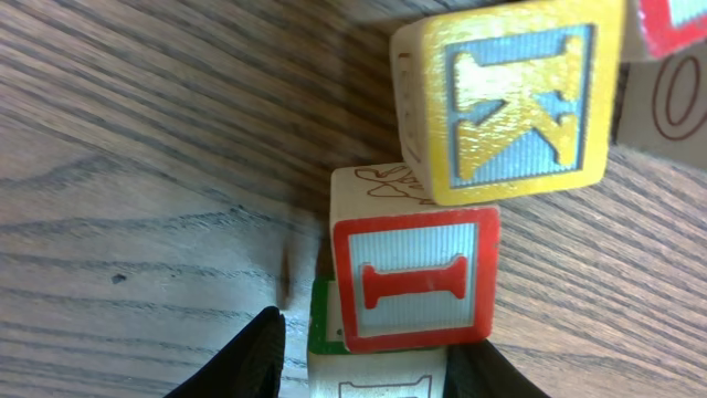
The spot at pixel (x=655, y=112) is how far from the camera (inches)? Roughly is fine. Digits only. Answer: 3
Find the distance between the spot at pixel (x=158, y=228) and the spot at pixel (x=655, y=112). Report lengths in inches. Roughly is fine. Digits only. Answer: 5
More than 2.9 inches between the camera and the spot at pixel (x=158, y=228)? Return a boolean. Answer: true
What distance separates the spot at pixel (x=133, y=31) from the camera (inches)? Roughly is fine. Digits only. Answer: 3
What's the camera depth reading for the spot at pixel (x=595, y=315) (inches)? Roughly is fine. Digits only. Answer: 4
If you stretched a string from the spot at pixel (x=656, y=283) straight to the spot at pixel (x=196, y=197), how long would it be (inches)? Roughly is fine. Digits only. Answer: 5
How far is the spot at pixel (x=595, y=315) away from the spot at pixel (x=133, y=31) (inches)? Roughly is fine. Digits only. Answer: 6
What's the z-distance of the spot at pixel (x=656, y=283) from the camera (inches)? Roughly is fine. Digits only. Answer: 4
